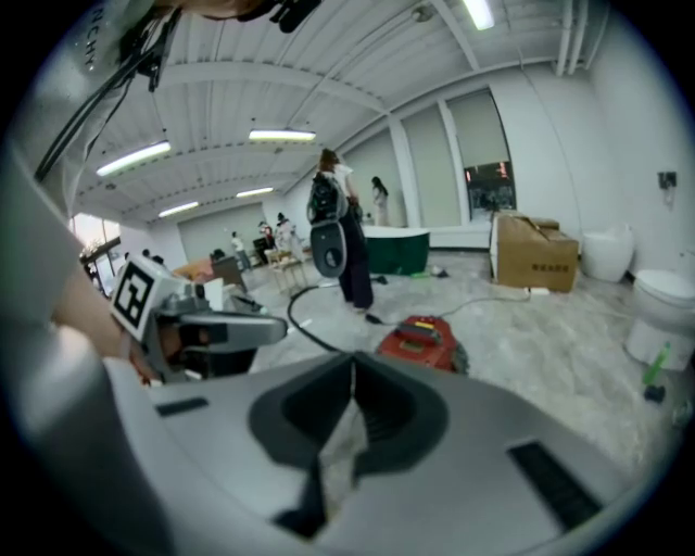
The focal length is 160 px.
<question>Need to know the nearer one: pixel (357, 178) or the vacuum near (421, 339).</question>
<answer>the vacuum near (421, 339)</answer>
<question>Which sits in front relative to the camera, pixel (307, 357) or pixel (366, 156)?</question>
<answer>pixel (307, 357)</answer>
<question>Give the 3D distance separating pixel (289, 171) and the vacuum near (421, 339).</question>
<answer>around 19.5 feet</answer>
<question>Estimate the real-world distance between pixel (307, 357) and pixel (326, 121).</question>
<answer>around 12.7 feet</answer>
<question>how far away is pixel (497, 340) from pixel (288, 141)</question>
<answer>around 15.4 feet</answer>
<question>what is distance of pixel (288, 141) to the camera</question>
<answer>around 9.8 feet</answer>
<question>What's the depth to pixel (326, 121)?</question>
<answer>around 8.3 feet</answer>
